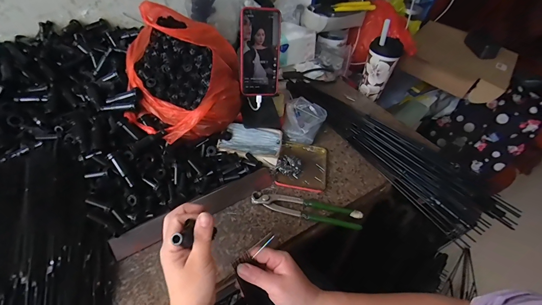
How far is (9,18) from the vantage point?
61.2 cm

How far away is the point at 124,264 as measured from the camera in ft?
1.429

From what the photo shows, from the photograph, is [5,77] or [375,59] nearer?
[5,77]

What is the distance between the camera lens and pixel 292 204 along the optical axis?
0.527 metres

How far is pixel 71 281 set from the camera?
1.229 feet

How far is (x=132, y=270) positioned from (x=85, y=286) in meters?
0.062

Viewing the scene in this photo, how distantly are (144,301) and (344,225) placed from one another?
13.10 inches

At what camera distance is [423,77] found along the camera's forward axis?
3.216 ft

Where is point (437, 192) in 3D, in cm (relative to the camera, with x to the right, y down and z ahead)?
(32.0, 7.7, 54.8)

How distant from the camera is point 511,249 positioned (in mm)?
1405

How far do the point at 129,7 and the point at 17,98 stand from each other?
33.1 centimetres

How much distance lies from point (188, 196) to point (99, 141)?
0.583ft

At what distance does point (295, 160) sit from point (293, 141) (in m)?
0.065

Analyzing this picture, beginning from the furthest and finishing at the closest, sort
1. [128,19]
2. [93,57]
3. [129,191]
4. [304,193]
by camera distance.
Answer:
1. [128,19]
2. [93,57]
3. [304,193]
4. [129,191]

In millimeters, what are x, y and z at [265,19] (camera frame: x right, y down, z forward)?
(-11, -253, 540)

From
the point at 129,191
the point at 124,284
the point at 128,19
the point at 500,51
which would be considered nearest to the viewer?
the point at 124,284

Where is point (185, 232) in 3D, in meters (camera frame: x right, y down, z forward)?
(-0.096, 0.090, 0.320)

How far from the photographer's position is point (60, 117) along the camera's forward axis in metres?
0.543

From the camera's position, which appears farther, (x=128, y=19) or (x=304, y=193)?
(x=128, y=19)

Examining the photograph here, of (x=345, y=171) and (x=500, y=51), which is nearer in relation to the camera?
(x=345, y=171)

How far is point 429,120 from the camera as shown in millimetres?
1274

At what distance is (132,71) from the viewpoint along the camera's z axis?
0.549 m

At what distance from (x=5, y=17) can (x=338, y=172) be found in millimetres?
780
